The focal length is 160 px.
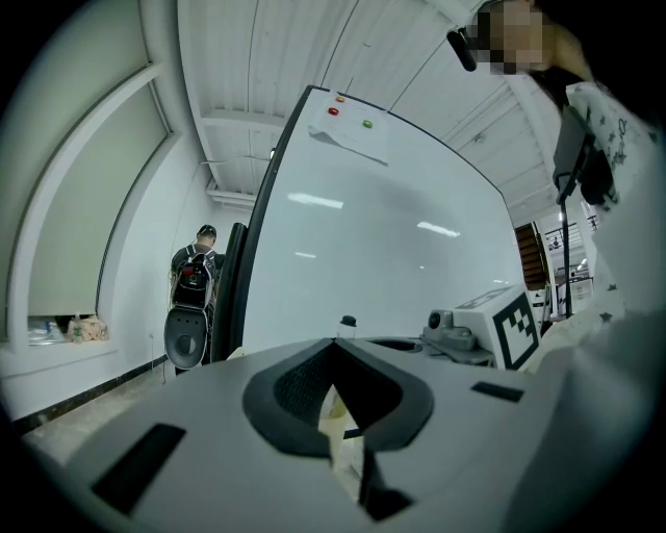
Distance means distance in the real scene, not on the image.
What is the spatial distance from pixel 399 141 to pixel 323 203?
27.4 centimetres

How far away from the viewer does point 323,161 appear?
0.221 metres

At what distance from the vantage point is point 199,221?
1.735 m

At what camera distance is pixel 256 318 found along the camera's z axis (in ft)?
0.516

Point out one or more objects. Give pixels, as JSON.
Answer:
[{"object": "backpack", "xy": [196, 275]}]

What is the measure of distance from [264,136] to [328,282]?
1.796 metres

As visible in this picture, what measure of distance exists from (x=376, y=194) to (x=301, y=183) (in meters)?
0.118

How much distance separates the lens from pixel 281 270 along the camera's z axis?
176mm

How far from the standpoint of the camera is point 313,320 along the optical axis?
0.577 feet

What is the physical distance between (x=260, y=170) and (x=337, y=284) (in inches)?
81.48

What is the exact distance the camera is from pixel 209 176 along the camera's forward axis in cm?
164.0

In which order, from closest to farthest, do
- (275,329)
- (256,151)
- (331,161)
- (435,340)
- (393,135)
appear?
(435,340), (275,329), (331,161), (393,135), (256,151)

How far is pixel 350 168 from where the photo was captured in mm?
232

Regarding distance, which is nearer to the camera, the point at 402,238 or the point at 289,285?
the point at 289,285

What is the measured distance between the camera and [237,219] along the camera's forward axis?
209.1cm

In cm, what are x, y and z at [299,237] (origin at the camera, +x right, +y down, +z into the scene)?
(-4.3, -3.4, 18.8)

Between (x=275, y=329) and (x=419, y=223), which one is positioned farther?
(x=419, y=223)

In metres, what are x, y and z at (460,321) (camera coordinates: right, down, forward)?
(0.115, 0.051, 0.116)
